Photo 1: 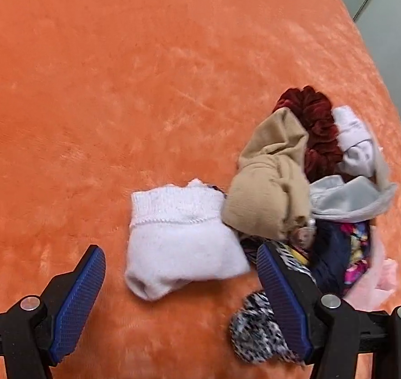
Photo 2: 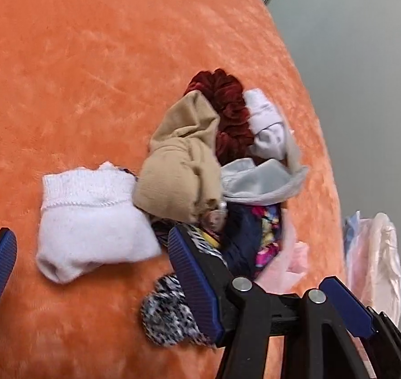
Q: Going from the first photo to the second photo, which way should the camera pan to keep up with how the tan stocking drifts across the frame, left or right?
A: left
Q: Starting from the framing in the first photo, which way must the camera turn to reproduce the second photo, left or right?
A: right
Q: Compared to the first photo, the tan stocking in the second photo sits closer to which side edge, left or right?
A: left
